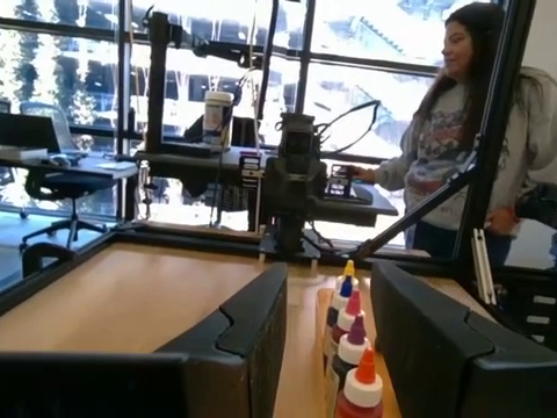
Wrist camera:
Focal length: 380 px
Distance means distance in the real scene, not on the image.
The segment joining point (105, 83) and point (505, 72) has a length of 3.469 meters.
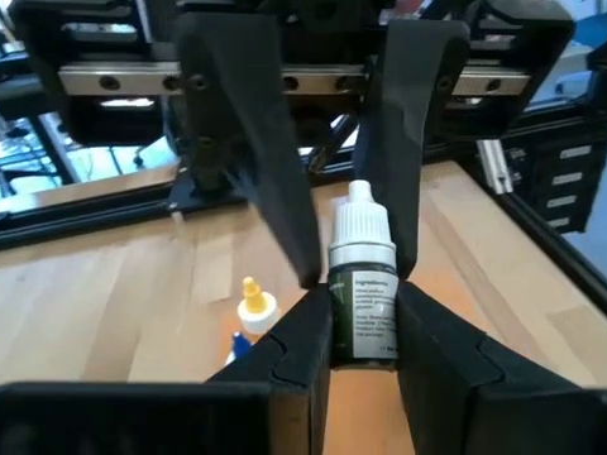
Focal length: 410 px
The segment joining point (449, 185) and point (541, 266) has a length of 0.178 meters.
